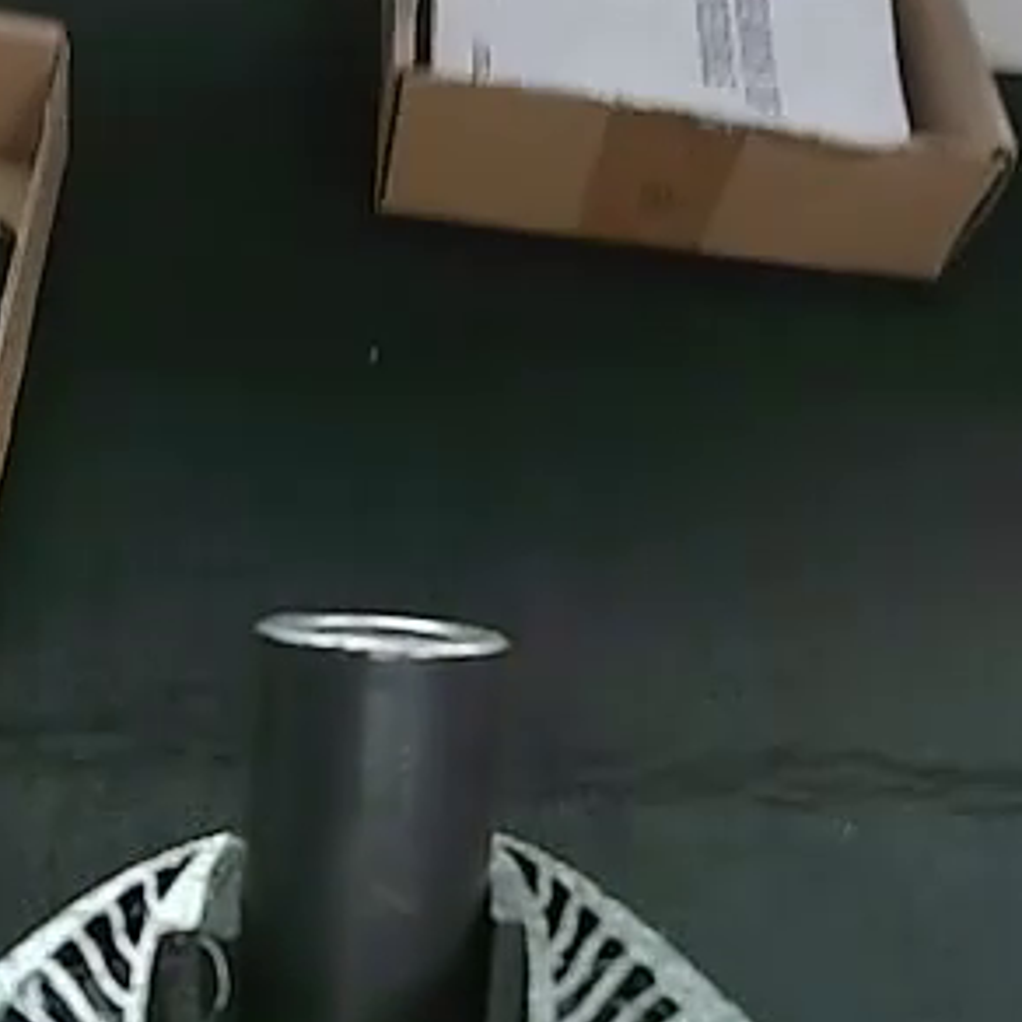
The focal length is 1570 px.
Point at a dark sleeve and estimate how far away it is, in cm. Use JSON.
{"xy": [369, 876], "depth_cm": 11.6}
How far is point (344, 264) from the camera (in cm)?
47.9
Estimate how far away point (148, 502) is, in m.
0.417
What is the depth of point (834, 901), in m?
0.385
